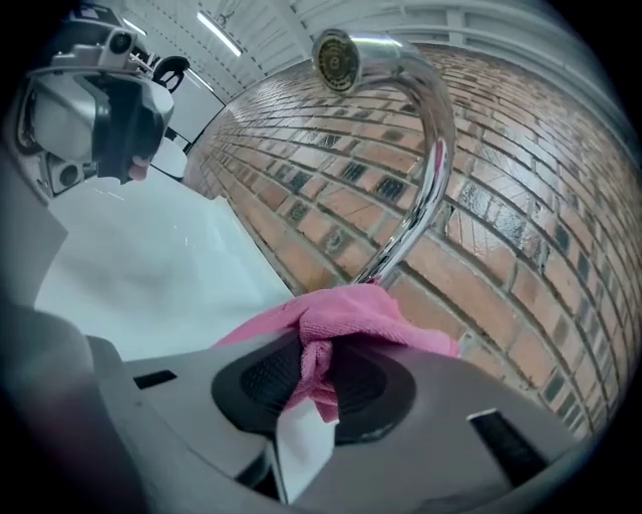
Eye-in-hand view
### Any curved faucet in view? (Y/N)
Y

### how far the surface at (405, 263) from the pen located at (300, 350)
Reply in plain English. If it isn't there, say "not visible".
not visible

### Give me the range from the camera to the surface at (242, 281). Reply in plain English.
The depth is 23.6 centimetres.

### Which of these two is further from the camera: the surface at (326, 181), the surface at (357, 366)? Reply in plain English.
The surface at (326, 181).

